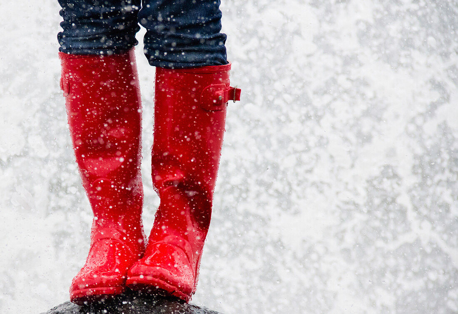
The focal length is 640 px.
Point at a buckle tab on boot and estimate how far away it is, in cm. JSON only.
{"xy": [218, 97], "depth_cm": 105.6}
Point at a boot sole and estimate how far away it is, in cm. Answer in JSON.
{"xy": [156, 287], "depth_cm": 98.6}
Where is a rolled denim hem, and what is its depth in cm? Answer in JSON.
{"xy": [97, 50], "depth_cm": 105.2}
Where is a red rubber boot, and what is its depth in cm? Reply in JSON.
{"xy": [106, 166], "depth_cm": 109.7}
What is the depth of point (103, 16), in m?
1.025
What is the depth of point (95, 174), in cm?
109.9
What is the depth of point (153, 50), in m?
1.028
